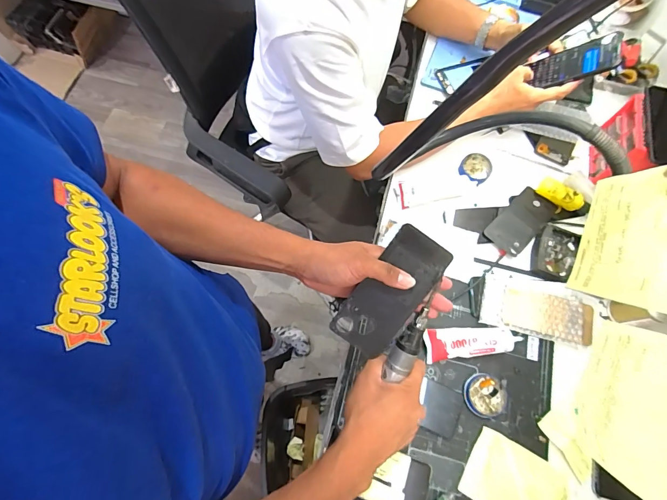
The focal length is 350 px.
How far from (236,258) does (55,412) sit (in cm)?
26.7

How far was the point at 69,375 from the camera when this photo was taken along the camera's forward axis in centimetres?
15.8

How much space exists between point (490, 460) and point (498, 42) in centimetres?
78.1

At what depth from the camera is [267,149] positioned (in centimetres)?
86.8

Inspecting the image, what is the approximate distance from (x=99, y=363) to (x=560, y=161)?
2.676 feet

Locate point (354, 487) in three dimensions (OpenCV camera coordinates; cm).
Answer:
(2.2, 24.4, 35.5)

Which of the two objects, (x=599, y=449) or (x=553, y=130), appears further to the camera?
(x=553, y=130)

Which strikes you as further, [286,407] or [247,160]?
[286,407]

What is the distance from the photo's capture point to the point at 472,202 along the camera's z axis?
672mm

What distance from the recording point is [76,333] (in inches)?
6.47

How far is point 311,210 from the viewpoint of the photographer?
0.866 metres

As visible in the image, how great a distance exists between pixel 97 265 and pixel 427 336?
1.640ft

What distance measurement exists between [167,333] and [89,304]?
0.187 ft

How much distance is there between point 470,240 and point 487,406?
0.936 feet

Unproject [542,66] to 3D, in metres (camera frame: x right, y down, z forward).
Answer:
(0.402, -0.356, 0.668)

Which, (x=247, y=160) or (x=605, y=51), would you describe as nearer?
(x=605, y=51)

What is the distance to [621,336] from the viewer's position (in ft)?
0.811

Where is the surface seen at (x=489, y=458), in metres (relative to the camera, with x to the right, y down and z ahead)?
(0.242, 0.323, 0.535)

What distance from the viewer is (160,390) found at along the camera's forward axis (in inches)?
8.24

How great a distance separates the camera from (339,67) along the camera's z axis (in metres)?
0.539

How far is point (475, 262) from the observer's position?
2.079 feet

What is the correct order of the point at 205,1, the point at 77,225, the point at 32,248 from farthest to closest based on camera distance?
1. the point at 205,1
2. the point at 77,225
3. the point at 32,248

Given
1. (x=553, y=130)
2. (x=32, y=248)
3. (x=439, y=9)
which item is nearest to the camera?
(x=32, y=248)
